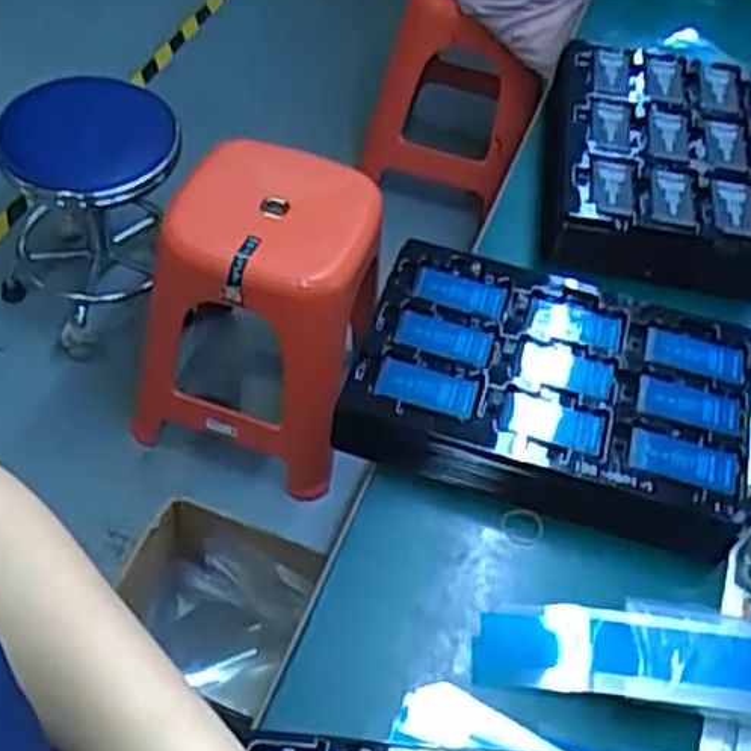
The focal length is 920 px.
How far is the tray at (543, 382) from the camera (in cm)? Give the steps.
Edges: (346, 374), (747, 487)
Physical size: about 37.4 cm
Size in the image = sqrt((747 - 346)^2 + (487 - 374)^2) = 417 px
Distance = focal length * physical size / size in the image = 920 * 37.4 / 417 = 82.5 cm
